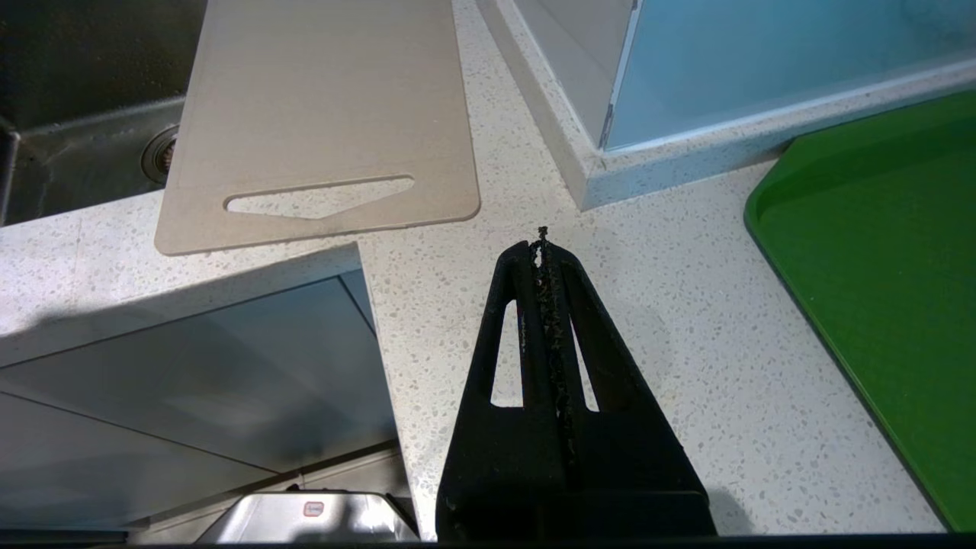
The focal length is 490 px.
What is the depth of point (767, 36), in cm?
29.2
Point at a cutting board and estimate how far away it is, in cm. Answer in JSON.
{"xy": [320, 100], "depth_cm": 41.0}
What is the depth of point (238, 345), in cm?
44.2
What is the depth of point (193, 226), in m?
0.36
